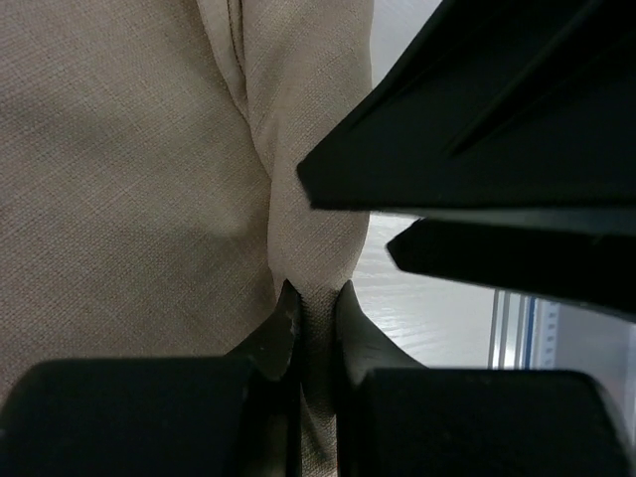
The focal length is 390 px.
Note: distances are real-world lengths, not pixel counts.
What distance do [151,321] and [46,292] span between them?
3.0 centimetres

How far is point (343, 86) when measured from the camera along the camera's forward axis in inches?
5.04

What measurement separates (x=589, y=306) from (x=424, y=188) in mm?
75

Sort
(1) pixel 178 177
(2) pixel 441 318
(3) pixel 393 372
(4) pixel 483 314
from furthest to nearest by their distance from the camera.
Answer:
(4) pixel 483 314 → (2) pixel 441 318 → (1) pixel 178 177 → (3) pixel 393 372

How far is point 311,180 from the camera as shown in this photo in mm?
92

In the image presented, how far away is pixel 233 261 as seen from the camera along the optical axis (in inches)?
5.47

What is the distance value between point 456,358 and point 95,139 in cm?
23.4

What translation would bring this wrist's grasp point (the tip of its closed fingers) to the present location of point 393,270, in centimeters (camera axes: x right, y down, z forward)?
(3.8, -0.3, 5.4)

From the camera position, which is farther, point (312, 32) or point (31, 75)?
point (312, 32)

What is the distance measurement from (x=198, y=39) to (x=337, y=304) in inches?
3.83

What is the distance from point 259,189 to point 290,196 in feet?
0.072

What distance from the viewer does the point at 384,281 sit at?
0.652 ft

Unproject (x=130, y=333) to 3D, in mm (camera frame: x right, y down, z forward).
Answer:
(-58, 28, 117)

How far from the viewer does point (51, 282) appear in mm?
103

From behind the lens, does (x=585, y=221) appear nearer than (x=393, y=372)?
No

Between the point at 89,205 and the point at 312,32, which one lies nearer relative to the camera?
the point at 89,205

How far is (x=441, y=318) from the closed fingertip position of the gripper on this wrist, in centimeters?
12.0

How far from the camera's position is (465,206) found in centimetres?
6.9

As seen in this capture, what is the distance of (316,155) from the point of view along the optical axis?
9.2 cm

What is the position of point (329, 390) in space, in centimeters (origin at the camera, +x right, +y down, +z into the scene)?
(0.2, 4.7, 12.3)

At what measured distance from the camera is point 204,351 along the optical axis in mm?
132

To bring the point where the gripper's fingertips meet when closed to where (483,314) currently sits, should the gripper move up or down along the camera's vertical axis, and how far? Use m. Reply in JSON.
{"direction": "down", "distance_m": 0.034}

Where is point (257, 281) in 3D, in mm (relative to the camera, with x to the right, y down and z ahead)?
(-24, 15, 146)

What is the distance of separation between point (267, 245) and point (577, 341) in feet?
1.360

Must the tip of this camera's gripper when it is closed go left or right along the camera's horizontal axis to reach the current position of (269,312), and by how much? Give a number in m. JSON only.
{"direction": "left", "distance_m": 0.019}

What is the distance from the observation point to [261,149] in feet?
0.452

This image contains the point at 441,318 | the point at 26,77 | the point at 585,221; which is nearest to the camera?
the point at 585,221
